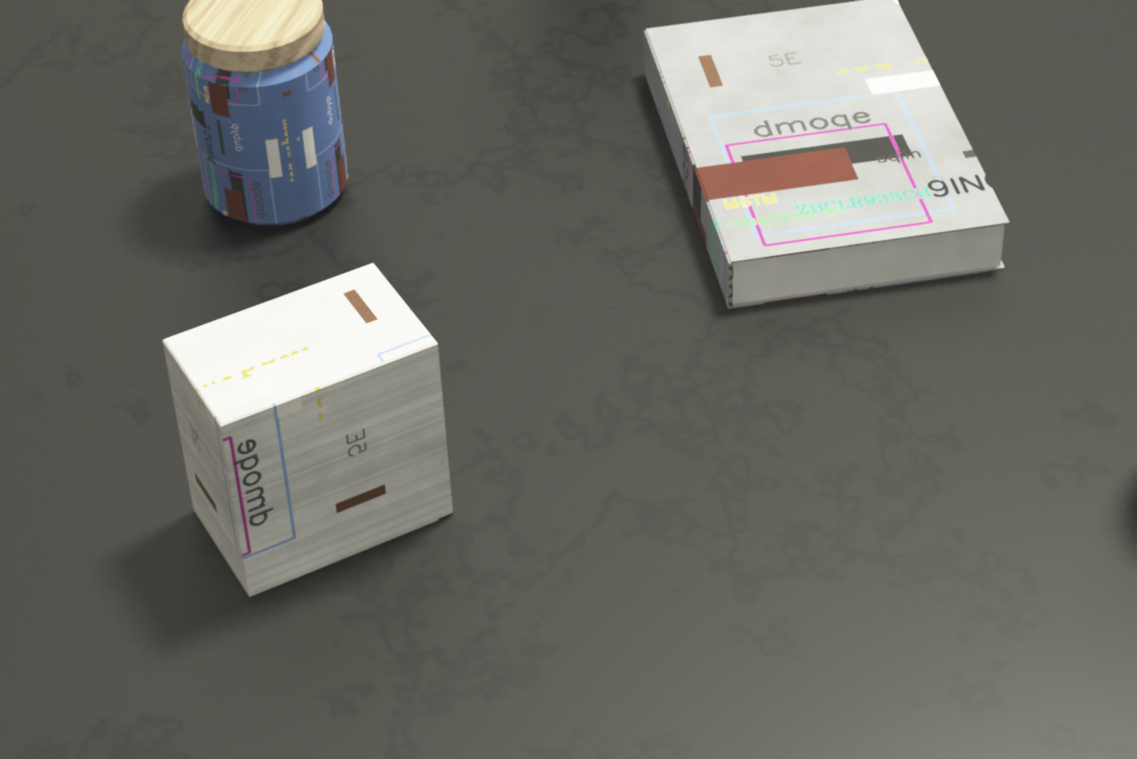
Prompt: The jar near 265,107 — depth? A rough figure will do.
Response: 1.19m

Prompt: What depth would a depth sensor at the camera report for the book near 821,153? A rough figure will do.
Response: 1.23m

Prompt: What's the depth to the point at 999,630? A rough figure will do.
Response: 1.03m

Prompt: closer one? the point at 1003,465 / the point at 1089,61
Response: The point at 1003,465

Prompt: depth from camera for the box near 311,427
A rough figure will do.
Response: 1.02m

Prompt: For the log: distance between the point at 1003,465 and the jar near 265,107? A rough figure will do.
Response: 0.38m

